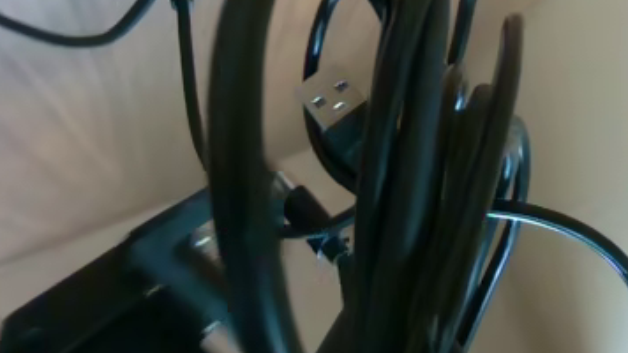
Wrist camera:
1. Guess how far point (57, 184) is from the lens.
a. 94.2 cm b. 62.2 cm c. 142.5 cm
b
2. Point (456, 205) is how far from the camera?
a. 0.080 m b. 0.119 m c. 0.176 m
a
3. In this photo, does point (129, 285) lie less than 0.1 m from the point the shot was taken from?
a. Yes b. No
b
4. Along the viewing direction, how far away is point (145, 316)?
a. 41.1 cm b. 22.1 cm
b
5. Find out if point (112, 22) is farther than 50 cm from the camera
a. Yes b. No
b
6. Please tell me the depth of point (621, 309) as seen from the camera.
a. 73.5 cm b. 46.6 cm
a
